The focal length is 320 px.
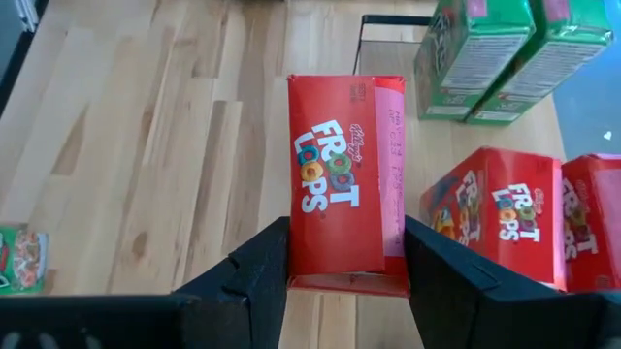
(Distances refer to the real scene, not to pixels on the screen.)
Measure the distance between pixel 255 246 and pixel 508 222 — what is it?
130mm

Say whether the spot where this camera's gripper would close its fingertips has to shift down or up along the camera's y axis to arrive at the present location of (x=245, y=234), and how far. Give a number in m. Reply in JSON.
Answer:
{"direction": "down", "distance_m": 0.061}

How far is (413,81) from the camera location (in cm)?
32.3

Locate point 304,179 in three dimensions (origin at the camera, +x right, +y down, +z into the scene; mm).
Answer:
(-4, 2, 97)

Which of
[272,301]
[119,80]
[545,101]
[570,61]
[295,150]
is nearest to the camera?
[272,301]

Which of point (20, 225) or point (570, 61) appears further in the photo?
point (20, 225)

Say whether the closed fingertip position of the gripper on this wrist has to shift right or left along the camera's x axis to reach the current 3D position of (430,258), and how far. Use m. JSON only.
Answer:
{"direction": "right", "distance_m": 0.017}

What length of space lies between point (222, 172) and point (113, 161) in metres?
0.162

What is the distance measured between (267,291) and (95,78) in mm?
571

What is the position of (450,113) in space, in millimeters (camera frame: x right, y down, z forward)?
(124, -57, 291)

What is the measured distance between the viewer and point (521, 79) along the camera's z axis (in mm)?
232

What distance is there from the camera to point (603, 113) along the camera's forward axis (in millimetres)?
1440

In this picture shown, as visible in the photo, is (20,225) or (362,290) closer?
(362,290)

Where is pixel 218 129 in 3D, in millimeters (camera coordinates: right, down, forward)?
(-145, -67, 468)

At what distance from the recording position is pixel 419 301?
0.275 ft

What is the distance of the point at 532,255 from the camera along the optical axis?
0.146 m

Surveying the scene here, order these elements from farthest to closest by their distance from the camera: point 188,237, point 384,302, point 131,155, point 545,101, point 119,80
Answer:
1. point 119,80
2. point 131,155
3. point 188,237
4. point 545,101
5. point 384,302

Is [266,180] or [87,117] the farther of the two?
[87,117]

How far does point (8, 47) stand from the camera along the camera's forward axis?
509mm

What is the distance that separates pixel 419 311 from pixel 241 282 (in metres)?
0.050

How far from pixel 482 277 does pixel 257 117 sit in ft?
1.449

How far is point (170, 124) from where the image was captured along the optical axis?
470 millimetres

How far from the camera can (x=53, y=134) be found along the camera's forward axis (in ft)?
1.521

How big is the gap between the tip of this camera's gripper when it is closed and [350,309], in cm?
32.0

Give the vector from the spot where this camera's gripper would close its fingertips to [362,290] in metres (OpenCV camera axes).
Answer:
(0.003, 0.016, -0.016)

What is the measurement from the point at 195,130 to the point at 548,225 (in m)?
0.440

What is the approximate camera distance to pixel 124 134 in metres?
0.465
